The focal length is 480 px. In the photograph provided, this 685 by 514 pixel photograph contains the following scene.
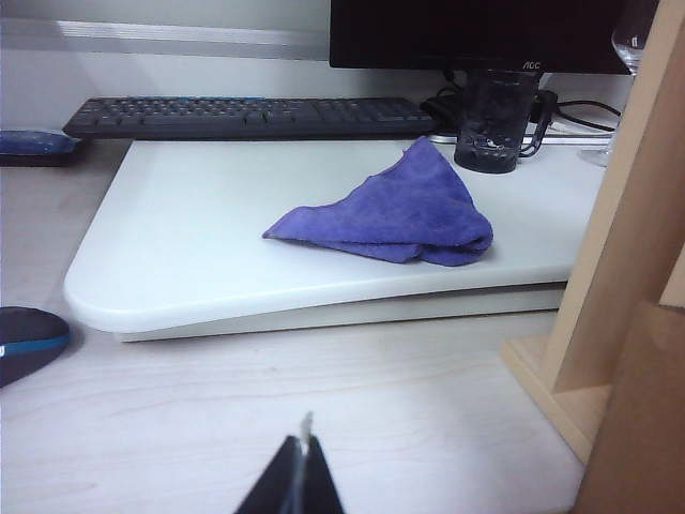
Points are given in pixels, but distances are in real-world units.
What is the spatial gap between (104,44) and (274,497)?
2.344 feet

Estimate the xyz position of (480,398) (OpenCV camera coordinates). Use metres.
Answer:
(0.085, 0.093, 0.323)

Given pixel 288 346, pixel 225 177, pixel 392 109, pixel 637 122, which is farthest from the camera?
pixel 392 109

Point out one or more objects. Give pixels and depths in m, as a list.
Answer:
- dark cup (492,118): 0.520 m
- crumpled purple cloth (396,214): 0.362 m
- raised white platform (171,257): 0.351 m
- keyboard (246,116): 0.603 m

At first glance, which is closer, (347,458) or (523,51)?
(347,458)

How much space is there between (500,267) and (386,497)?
0.607 ft

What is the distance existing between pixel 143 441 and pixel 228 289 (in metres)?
0.10

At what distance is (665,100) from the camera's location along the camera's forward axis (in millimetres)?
226

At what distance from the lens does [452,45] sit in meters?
0.60

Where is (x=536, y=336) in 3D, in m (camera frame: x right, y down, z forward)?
(0.137, 0.058, 0.360)

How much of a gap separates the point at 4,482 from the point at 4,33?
0.60m

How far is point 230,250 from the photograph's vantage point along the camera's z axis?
0.36 meters

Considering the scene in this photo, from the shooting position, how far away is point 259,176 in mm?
492

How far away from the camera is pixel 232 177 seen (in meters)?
0.48

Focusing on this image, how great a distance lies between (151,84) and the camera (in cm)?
67.4

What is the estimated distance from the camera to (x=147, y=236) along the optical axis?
0.38m

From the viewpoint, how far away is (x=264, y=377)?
1.065 ft

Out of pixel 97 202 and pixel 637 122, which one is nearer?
pixel 637 122
